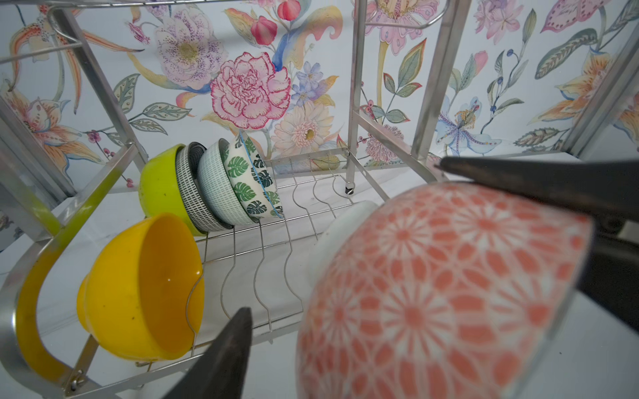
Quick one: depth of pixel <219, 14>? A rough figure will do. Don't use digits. thirty-seven centimetres
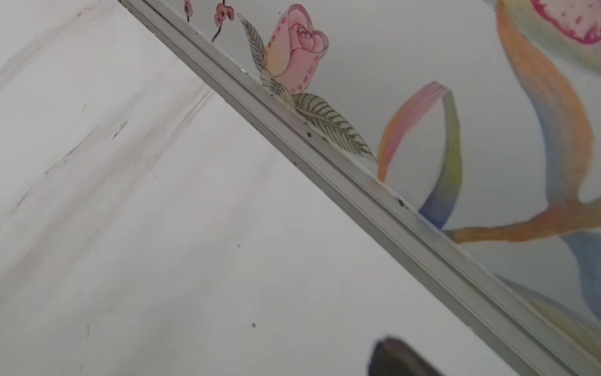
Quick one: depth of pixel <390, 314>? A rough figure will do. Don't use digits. twenty-five centimetres
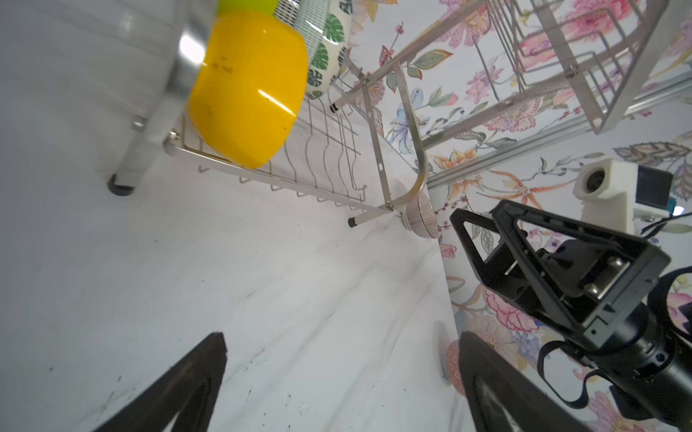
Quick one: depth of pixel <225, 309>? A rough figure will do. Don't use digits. twenty-three centimetres
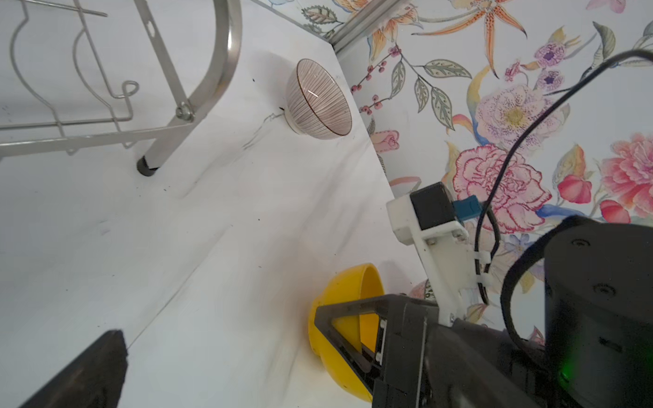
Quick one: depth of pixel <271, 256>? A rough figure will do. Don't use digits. thirty-three centimetres
